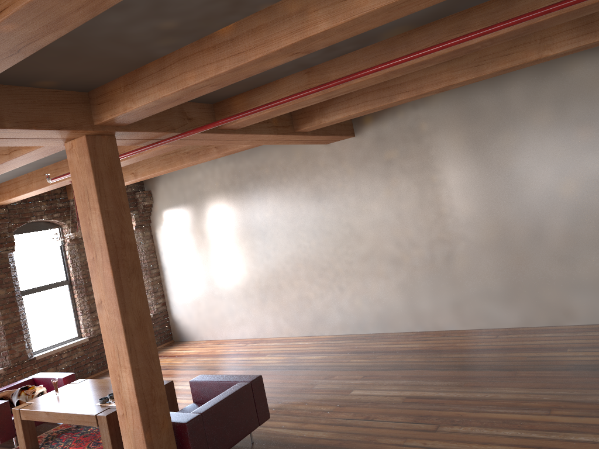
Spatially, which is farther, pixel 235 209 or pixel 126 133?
pixel 235 209

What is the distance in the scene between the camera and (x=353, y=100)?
19.9ft

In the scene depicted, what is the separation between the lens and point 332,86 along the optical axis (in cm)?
389

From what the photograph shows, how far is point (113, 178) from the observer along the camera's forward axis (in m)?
4.28

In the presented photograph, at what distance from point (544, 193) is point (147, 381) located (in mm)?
5273

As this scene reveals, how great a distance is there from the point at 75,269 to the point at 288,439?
575 centimetres

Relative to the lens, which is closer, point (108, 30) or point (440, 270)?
point (108, 30)

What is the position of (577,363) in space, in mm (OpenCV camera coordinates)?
(2909, 1704, 5420)

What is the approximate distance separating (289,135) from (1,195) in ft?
14.6

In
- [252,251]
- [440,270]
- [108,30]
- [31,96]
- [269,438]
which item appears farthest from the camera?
[252,251]

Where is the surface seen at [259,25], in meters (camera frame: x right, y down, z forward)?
(-0.24, -1.07, 3.15)

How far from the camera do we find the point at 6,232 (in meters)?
8.10

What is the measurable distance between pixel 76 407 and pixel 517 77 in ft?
21.5

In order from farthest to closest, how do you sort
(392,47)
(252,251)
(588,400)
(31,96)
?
(252,251)
(588,400)
(392,47)
(31,96)

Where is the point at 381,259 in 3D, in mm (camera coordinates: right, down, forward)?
(1265, 913, 7974)

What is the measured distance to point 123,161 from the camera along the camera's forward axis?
611cm

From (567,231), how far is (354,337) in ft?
11.4

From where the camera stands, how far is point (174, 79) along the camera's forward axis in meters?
3.57

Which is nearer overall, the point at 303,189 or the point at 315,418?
the point at 315,418

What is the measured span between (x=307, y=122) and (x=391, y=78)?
2.03m

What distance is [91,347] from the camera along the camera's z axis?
9.07 meters

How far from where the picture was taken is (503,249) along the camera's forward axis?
7.01 m

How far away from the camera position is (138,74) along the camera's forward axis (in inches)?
148
